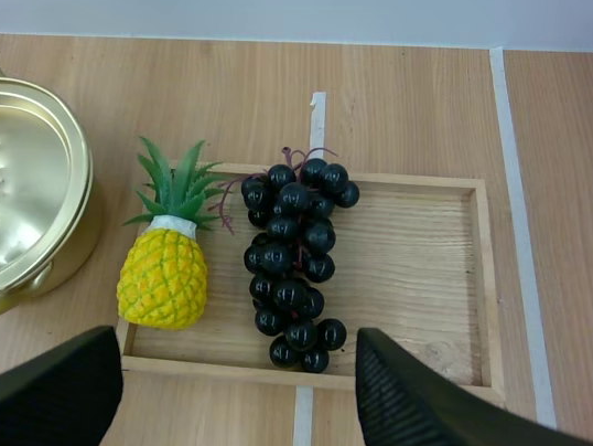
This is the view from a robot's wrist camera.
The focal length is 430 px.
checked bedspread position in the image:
Not in this picture
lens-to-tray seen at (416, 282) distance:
31.8 cm
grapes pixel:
(293, 258)
